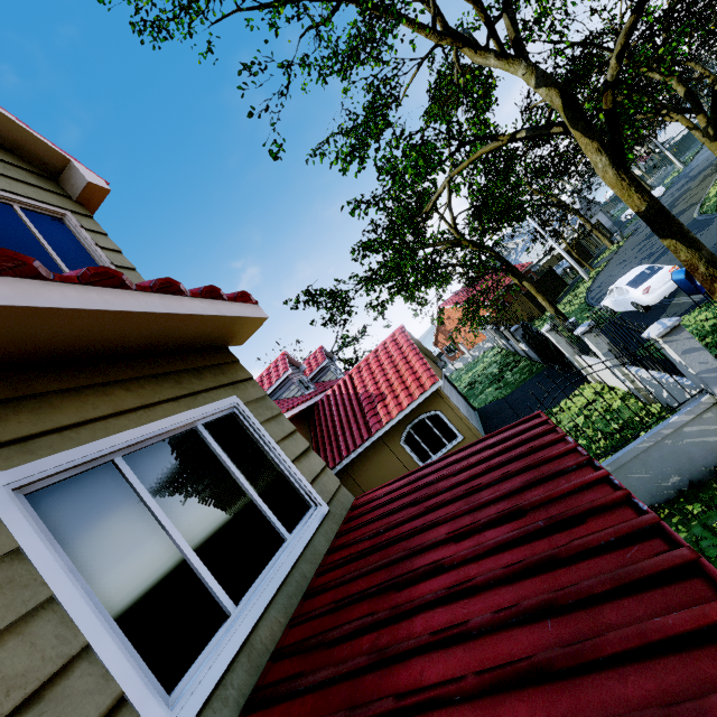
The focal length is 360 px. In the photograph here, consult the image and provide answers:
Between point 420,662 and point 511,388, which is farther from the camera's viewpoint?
point 511,388

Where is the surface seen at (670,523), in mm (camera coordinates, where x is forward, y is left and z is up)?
(5664, -4930, -2611)

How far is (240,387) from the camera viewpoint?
12.0 feet

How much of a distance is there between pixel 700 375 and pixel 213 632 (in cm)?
734

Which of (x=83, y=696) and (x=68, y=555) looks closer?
(x=83, y=696)

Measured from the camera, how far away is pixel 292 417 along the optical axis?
53.4 feet

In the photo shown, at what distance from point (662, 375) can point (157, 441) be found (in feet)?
29.3

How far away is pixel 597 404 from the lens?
10.7 m

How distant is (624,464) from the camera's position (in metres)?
6.16

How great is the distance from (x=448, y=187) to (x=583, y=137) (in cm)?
495

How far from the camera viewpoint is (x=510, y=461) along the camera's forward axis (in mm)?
2689

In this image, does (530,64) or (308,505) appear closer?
(308,505)

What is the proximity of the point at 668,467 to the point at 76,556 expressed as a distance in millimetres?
7867

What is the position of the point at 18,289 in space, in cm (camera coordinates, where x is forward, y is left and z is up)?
(181, 172, 35)

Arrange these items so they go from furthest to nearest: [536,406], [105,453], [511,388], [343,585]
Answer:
[511,388] → [536,406] → [343,585] → [105,453]

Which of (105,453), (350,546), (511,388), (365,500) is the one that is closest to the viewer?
(105,453)

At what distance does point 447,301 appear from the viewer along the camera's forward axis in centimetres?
4191

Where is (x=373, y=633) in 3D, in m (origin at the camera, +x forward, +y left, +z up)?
(1.74, -0.07, -1.34)

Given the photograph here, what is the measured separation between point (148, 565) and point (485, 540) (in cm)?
182

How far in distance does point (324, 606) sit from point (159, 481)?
4.24 feet

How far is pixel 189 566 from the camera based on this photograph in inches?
81.6

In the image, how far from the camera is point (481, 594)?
1614 millimetres

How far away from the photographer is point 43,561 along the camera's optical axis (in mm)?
1547
